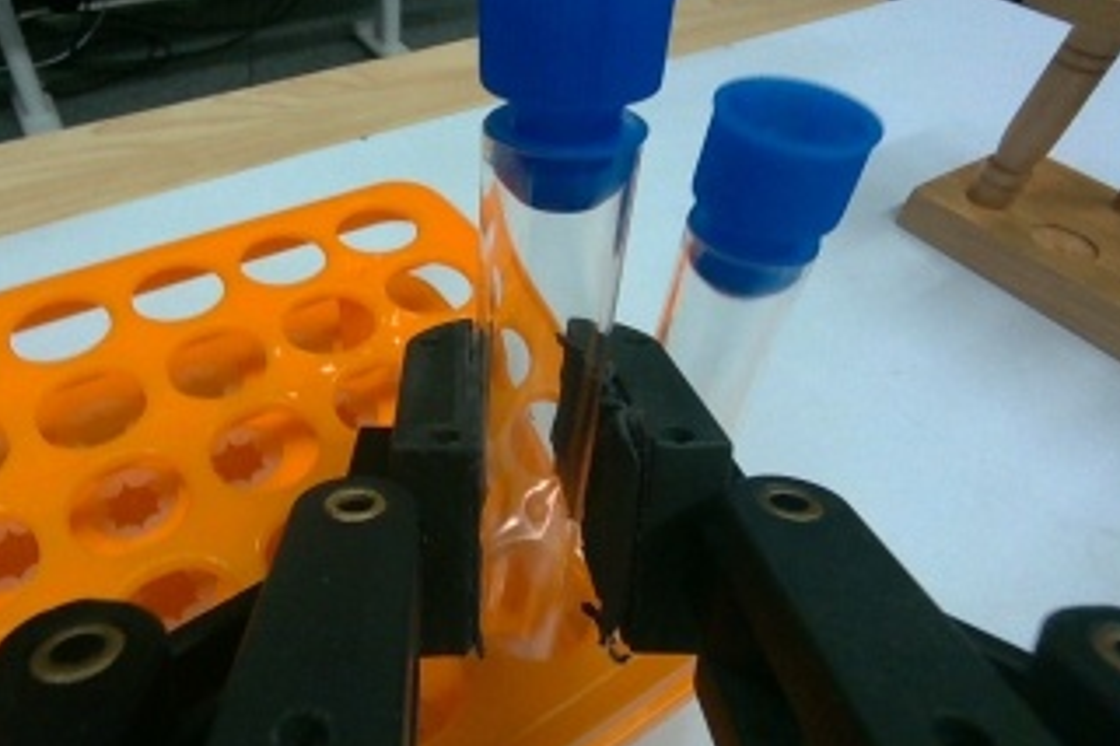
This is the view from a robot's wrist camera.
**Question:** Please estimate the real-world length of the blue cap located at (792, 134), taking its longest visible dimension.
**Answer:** 2.2 cm.

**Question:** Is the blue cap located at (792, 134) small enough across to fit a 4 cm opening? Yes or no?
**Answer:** Yes.

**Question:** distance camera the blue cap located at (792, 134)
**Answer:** 7.3 cm.

